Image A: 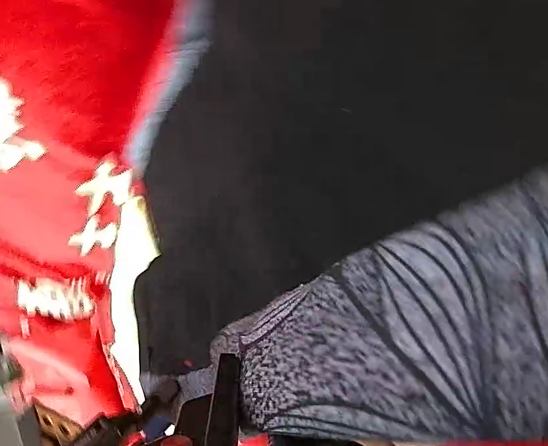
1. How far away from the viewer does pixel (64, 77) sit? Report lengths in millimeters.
424 millimetres.
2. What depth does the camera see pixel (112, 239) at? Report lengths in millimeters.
810 millimetres, roughly.
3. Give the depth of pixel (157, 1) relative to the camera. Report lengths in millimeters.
Maybe 368 millimetres.
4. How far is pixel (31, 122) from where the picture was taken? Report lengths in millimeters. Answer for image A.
Around 476 millimetres.
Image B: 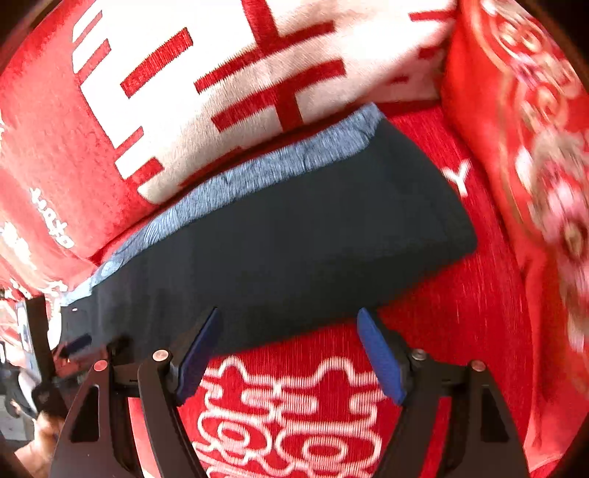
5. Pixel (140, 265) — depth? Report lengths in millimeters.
Estimated at 296 millimetres.
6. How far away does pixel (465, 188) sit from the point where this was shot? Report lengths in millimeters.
Estimated at 173 millimetres.
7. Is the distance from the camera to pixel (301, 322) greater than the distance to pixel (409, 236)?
yes
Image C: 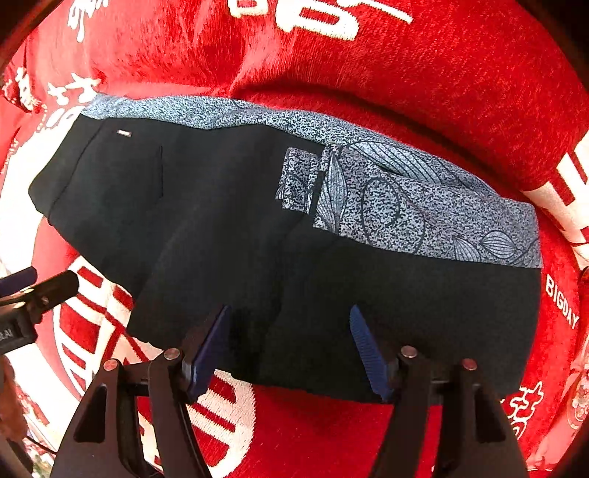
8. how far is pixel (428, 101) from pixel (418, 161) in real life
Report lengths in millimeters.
About 68 millimetres, straight-line.
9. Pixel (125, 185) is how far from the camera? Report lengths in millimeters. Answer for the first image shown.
Somewhere near 651 millimetres.
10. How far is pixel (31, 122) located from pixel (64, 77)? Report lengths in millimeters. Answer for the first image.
My estimate is 103 millimetres.
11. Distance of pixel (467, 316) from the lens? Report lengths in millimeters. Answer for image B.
Roughly 147 millimetres.
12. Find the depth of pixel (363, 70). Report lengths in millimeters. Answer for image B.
164 millimetres, roughly.
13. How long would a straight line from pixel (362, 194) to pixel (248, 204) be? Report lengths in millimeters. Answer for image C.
It's about 83 millimetres.
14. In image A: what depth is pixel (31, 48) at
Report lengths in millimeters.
Looks like 383 millimetres.
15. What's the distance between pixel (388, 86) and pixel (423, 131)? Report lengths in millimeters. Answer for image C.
The distance is about 60 millimetres.
